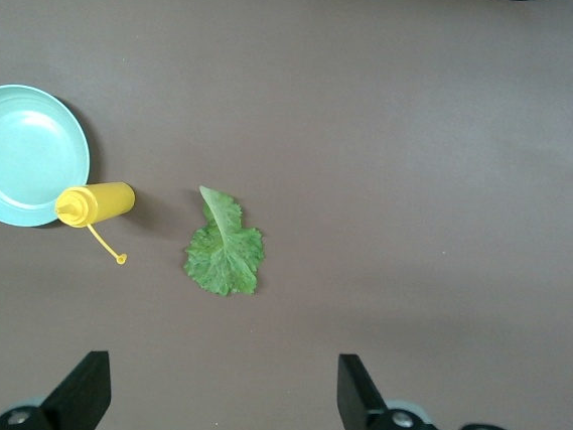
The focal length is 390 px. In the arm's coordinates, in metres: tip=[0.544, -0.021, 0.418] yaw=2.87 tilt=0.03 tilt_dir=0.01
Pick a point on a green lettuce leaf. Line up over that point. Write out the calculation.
Green lettuce leaf: pixel (225, 252)
Spot straight below the gripper: (251, 226)
Gap right in the picture ≈ -0.038 m
Gap up in the picture ≈ -0.034 m
Picture right, in the arm's axes = (cos(yaw), sin(yaw)) = (cos(2.87), sin(2.87)) = (-0.963, 0.268)
Picture up, in the arm's axes = (-sin(yaw), cos(yaw)) = (-0.268, -0.963)
Move = gap right * picture right + gap up * picture up = -0.038 * (-0.963, 0.268) + (-0.034) * (-0.268, -0.963) = (0.046, 0.023) m
Goal = tip + move = (0.544, -0.021) + (0.046, 0.023) = (0.590, 0.002) m
Length of the move = sqrt(0.046^2 + 0.023^2) = 0.051 m
Already lined up (within 0.02 m)? 0.051 >= 0.02, so no
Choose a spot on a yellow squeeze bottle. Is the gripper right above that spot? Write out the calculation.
Yellow squeeze bottle: pixel (88, 204)
Spot straight below the gripper: (251, 226)
Gap right in the picture ≈ -0.179 m
Gap up in the picture ≈ 0.047 m
Picture right, in the arm's axes = (cos(yaw), sin(yaw)) = (cos(2.87), sin(2.87)) = (-0.963, 0.268)
Picture up, in the arm's axes = (-sin(yaw), cos(yaw)) = (-0.268, -0.963)
Move = gap right * picture right + gap up * picture up = -0.179 * (-0.963, 0.268) + 0.047 * (-0.268, -0.963) = (0.160, -0.093) m
Goal = tip + move = (0.544, -0.021) + (0.160, -0.093) = (0.704, -0.114) m
Length of the move = sqrt(0.160^2 + (-0.093)^2) = 0.185 m
Lined up (within 0.02 m)? 0.185 >= 0.02, so no
